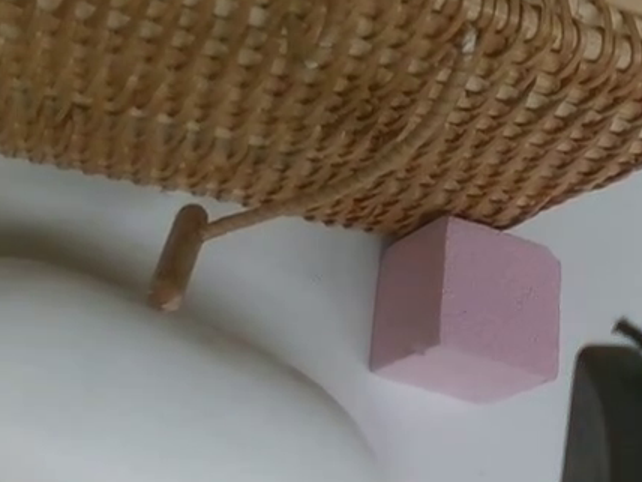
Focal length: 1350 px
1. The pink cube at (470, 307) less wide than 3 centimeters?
No.
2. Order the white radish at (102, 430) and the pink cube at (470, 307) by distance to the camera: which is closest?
The white radish.
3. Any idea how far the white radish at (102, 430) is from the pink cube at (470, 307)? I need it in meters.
About 0.11 meters.
